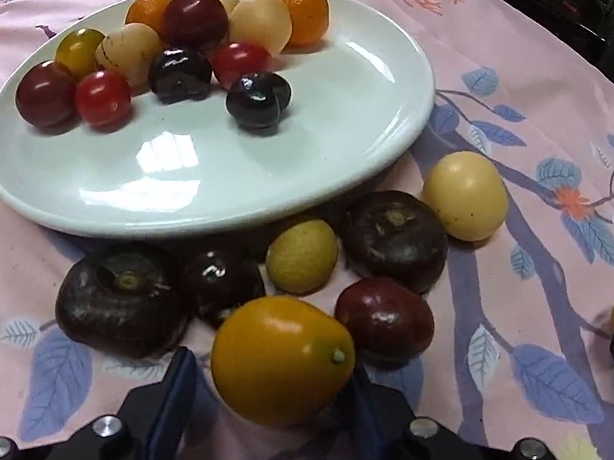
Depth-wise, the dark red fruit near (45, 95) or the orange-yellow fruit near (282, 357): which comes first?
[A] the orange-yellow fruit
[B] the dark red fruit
A
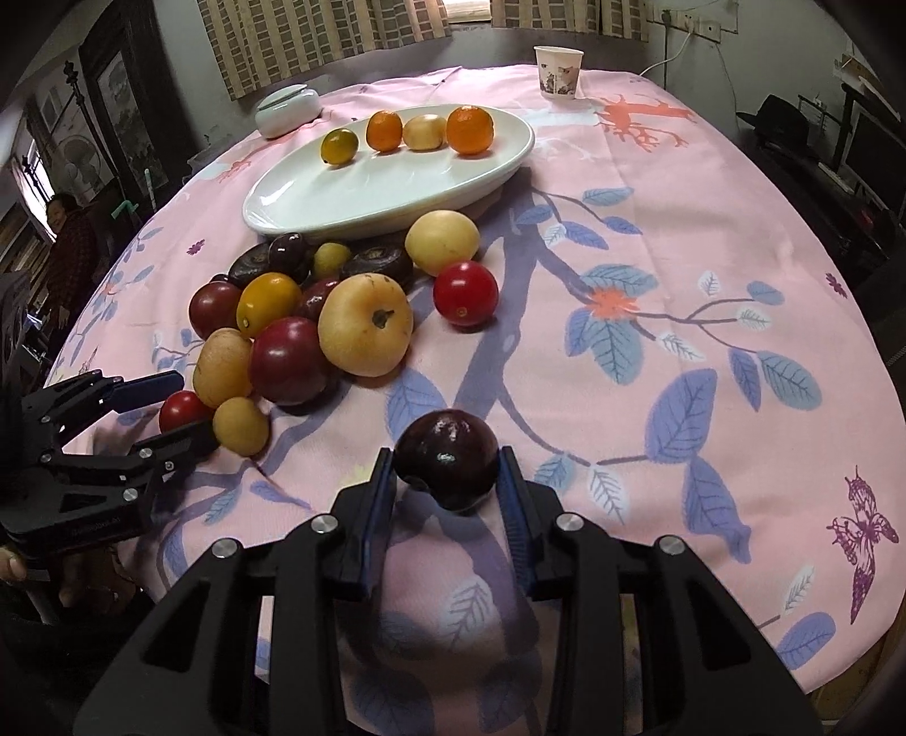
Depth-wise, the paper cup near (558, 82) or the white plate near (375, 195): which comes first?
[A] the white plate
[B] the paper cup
A
